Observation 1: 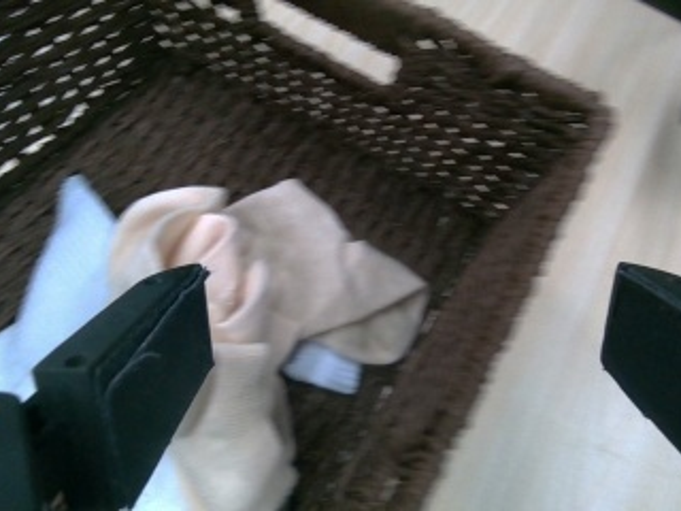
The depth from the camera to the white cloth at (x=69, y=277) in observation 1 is 21 cm.
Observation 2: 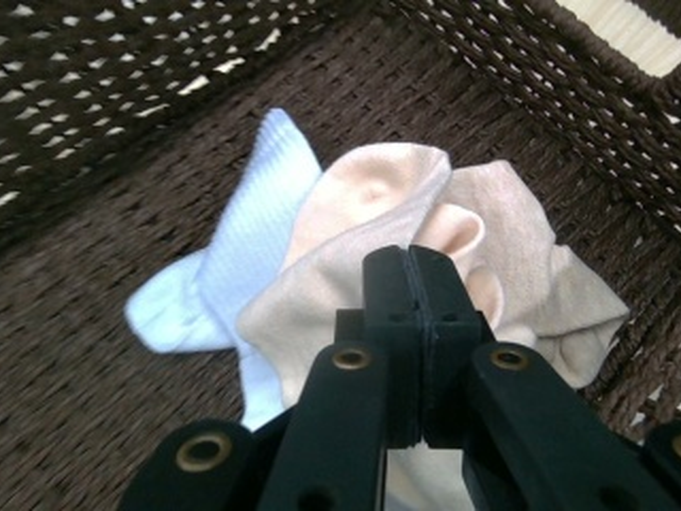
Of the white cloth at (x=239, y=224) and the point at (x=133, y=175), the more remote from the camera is the point at (x=133, y=175).
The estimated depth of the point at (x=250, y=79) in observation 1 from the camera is 29 cm.
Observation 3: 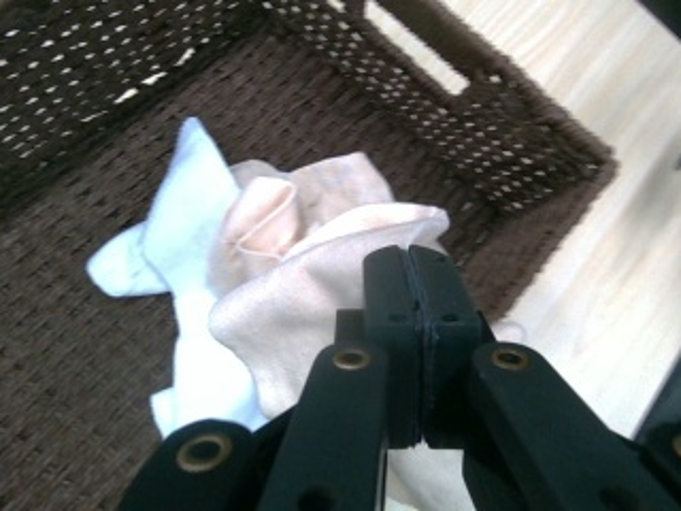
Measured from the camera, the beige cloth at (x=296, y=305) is 14 cm away.
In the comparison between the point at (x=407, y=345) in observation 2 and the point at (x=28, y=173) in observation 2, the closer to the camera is the point at (x=407, y=345) in observation 2.
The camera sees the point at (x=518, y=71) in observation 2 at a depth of 24 cm.
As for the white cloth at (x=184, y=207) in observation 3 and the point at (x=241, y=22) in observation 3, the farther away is the point at (x=241, y=22) in observation 3.
